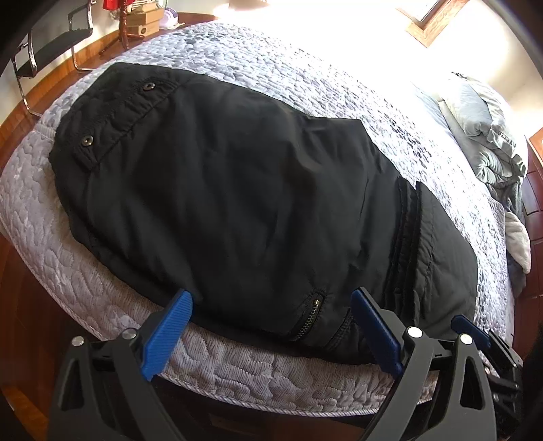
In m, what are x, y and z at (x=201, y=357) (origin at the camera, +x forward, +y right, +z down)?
(0.134, -0.054, 0.098)

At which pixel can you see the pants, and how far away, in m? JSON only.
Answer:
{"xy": [238, 204], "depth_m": 0.157}

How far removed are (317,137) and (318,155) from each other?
0.082 ft

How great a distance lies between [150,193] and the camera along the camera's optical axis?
0.453 ft

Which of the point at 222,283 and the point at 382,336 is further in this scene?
the point at 222,283

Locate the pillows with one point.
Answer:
(482, 136)

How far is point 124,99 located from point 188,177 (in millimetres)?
130

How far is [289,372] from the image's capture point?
0.492 ft

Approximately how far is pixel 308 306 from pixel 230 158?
13.3 centimetres

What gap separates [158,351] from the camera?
0.062 metres

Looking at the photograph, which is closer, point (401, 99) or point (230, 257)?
point (230, 257)

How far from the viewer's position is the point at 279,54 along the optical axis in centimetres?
33.4

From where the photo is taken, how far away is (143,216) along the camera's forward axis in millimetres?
132

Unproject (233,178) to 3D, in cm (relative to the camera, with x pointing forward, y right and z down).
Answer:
(16.1, -3.0, -4.2)

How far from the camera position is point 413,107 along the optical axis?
57.3 cm

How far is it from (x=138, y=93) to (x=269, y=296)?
0.766ft

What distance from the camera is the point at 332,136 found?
7.48 inches

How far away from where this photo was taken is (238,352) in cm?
14.5

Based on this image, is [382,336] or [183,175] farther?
[183,175]
